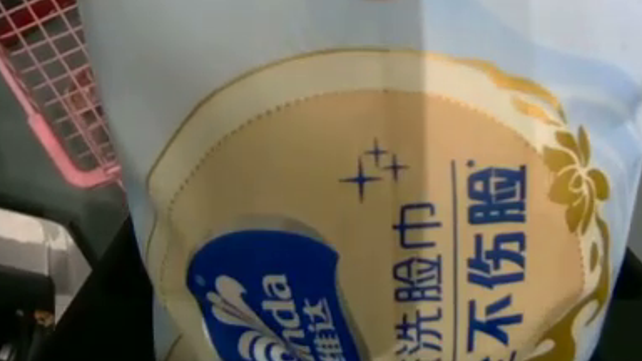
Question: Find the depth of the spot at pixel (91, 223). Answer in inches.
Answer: about 45.3 inches

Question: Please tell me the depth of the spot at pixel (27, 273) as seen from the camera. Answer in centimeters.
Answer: about 93.2 centimeters

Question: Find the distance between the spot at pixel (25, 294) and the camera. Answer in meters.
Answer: about 0.935 meters

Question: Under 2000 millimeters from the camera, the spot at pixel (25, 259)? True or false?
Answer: true

